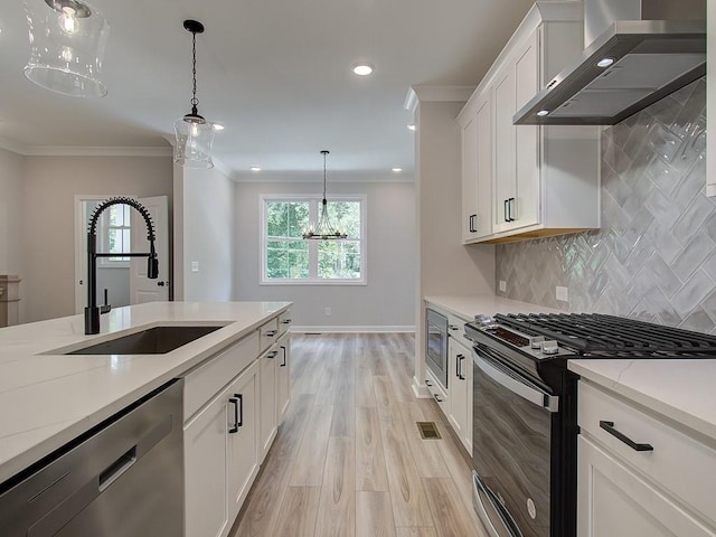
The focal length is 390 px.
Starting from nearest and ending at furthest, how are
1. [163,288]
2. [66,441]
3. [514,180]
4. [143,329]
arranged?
[66,441]
[143,329]
[514,180]
[163,288]

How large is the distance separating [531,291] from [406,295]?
407 cm

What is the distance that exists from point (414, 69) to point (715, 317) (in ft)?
8.39

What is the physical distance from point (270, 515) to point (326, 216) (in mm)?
4364

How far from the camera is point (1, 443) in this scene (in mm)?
560

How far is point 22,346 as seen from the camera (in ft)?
4.13

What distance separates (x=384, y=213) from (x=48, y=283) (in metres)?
4.95

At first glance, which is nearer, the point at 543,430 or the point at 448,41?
the point at 543,430

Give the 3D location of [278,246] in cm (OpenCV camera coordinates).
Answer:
(-141, -38, 684)

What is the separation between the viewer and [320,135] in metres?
4.60

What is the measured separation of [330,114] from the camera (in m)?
3.96

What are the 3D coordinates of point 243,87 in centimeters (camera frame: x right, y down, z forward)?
(-100, -157, 337)

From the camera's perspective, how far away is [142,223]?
493 cm

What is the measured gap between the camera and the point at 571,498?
42.0 inches

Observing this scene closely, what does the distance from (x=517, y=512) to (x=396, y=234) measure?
5.63 meters

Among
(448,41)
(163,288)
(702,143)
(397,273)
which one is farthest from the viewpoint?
(397,273)

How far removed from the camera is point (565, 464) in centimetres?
108

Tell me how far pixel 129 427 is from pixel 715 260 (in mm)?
1822

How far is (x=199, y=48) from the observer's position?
108 inches

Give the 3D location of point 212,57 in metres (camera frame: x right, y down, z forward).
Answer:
(-1.08, -1.56, 2.88)

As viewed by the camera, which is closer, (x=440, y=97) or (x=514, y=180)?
(x=514, y=180)

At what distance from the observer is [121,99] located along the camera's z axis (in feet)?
11.8

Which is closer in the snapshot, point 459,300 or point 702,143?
point 702,143
